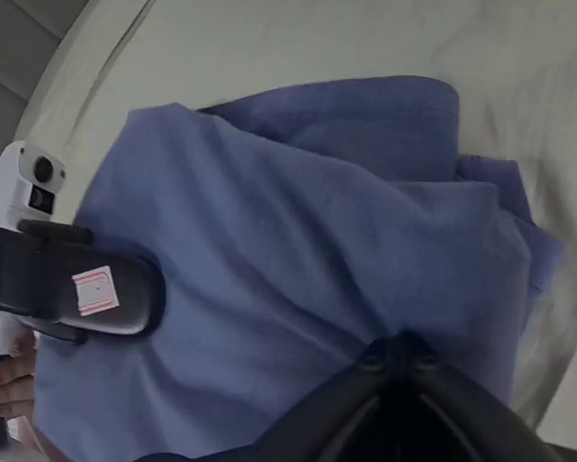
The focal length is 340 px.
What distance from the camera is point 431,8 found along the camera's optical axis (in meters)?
0.147

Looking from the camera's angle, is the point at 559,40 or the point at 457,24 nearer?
the point at 559,40

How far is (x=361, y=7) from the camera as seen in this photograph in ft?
0.564

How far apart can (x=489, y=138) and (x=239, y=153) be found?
11.1 cm

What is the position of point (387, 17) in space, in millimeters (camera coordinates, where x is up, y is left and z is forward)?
(118, -48, 160)

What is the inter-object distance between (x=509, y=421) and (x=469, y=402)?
10 mm

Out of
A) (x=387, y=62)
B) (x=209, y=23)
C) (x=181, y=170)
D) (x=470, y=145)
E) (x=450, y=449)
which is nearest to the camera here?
(x=450, y=449)

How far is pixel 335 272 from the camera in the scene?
0.411ft

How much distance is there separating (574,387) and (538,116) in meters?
0.109

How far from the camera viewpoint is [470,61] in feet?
0.422

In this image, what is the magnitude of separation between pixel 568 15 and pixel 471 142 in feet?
0.309

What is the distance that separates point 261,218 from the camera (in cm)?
14.8

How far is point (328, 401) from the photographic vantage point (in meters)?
0.076

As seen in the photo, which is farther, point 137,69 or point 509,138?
point 137,69

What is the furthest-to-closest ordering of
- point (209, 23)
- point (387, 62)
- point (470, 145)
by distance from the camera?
point (209, 23)
point (387, 62)
point (470, 145)

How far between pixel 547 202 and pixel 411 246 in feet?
0.188

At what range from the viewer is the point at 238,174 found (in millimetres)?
158

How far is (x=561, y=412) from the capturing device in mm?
82

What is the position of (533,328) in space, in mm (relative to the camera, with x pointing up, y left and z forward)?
(-37, -82, 94)

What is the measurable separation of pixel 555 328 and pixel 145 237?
0.682ft

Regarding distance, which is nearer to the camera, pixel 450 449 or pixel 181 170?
pixel 450 449

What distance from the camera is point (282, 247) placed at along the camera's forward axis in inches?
5.53

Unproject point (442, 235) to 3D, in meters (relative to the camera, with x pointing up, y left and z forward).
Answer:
(-0.002, -0.047, 0.097)
